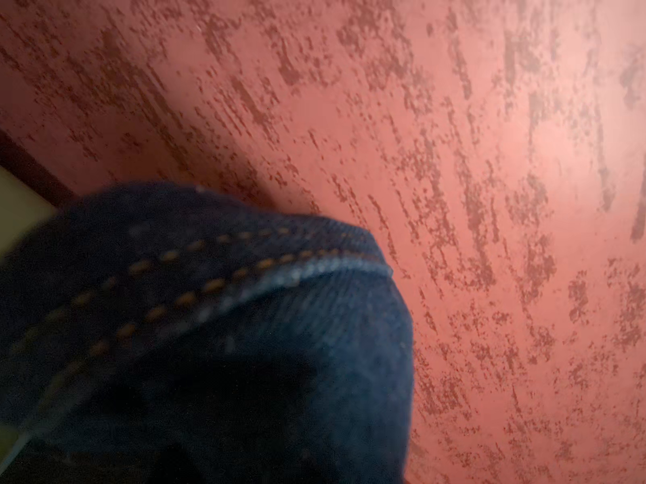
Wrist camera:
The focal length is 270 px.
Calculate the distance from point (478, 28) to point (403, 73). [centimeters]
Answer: 4 cm
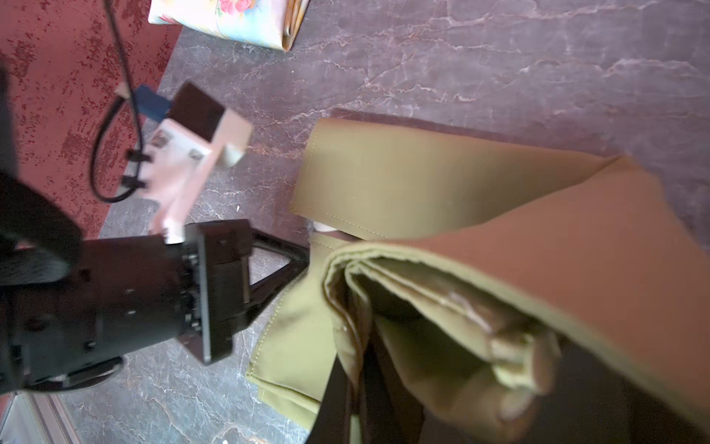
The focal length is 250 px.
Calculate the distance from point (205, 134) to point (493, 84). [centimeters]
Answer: 21 cm
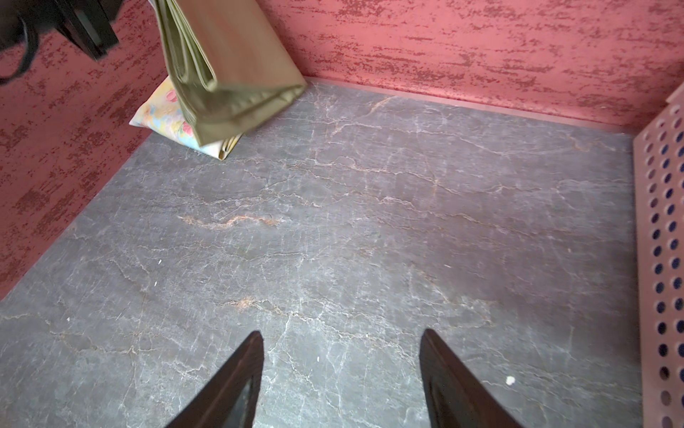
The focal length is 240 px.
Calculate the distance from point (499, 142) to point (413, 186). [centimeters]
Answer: 12 cm
